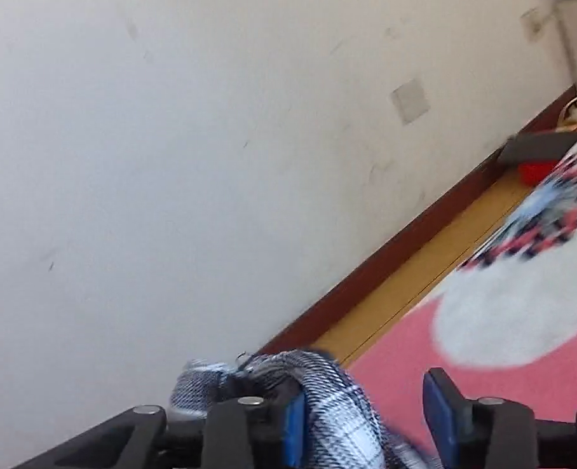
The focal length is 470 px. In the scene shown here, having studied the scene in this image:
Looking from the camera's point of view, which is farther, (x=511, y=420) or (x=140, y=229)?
(x=140, y=229)

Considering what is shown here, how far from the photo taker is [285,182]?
1.10 m

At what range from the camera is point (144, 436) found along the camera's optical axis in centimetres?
8.2

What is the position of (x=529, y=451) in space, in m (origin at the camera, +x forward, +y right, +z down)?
(0.068, 0.041, 0.037)

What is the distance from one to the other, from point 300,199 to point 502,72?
792 millimetres

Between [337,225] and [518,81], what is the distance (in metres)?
0.80

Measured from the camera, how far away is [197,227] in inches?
40.39

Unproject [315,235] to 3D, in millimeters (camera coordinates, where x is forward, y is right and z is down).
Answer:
(1165, 66, 2)

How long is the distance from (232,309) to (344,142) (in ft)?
1.58

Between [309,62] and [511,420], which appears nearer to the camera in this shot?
[511,420]

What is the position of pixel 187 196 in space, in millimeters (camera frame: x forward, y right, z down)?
(998, -217, -85)

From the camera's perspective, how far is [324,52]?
3.501 feet

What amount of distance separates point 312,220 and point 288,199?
0.09m

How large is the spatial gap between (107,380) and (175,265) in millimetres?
309

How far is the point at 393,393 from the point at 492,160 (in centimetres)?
136.3

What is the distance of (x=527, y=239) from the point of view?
24.2 centimetres

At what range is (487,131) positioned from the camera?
135.0cm

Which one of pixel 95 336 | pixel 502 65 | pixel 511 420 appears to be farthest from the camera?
pixel 502 65

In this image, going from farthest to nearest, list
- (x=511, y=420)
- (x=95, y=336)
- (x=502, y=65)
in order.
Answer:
(x=502, y=65), (x=95, y=336), (x=511, y=420)

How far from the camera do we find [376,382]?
0.22 metres

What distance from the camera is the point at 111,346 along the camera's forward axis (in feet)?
3.23

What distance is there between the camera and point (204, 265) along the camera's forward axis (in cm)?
104.9
